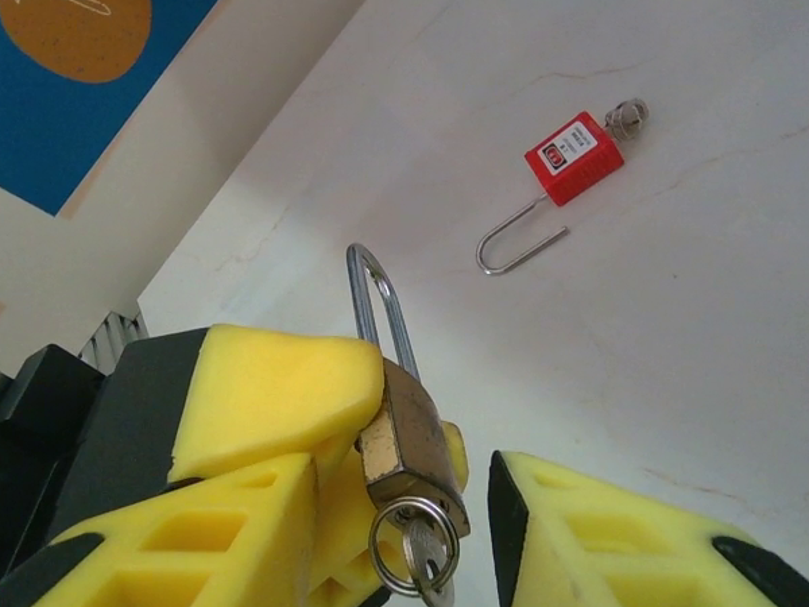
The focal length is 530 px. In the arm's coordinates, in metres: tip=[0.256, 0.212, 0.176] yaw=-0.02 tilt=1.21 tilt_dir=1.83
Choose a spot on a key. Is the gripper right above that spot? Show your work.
Key: at (434, 573)
Where the gripper would land: (405, 479)
Offset right in the image ≈ 0.001 m
Offset up in the image ≈ -0.014 m
Image right, in the arm's axes = (cos(yaw), sin(yaw)) = (cos(-0.02), sin(-0.02)) = (1.000, -0.020)
Image up, in the arm's axes = (-sin(yaw), cos(yaw)) = (0.020, 1.000)
Move = offset right · image right + offset up · image up = 0.001 · (1.000, -0.020) + (-0.014) · (0.020, 1.000) = (0.001, -0.014) m
New position = tip + move = (0.256, 0.212) + (0.001, -0.014) = (0.257, 0.198) m
Distance to move = √(0.001² + (-0.014)²) = 0.014 m
Lined up (within 0.02 m)? 0.014 < 0.02, so yes
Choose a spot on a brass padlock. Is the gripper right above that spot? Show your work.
Brass padlock: at (398, 432)
Where the gripper would land: (405, 479)
Offset right in the image ≈ 0.005 m
Offset up in the image ≈ 0.006 m
Image right, in the arm's axes = (cos(yaw), sin(yaw)) = (cos(-0.02), sin(-0.02)) = (1.000, -0.020)
Image up, in the arm's axes = (-sin(yaw), cos(yaw)) = (0.020, 1.000)
Move = offset right · image right + offset up · image up = 0.005 · (1.000, -0.020) + 0.006 · (0.020, 1.000) = (0.005, 0.006) m
New position = tip + move = (0.256, 0.212) + (0.005, 0.006) = (0.261, 0.218) m
Distance to move = √(0.005² + 0.006²) = 0.008 m
Lined up (within 0.02 m)? 0.008 < 0.02, so yes
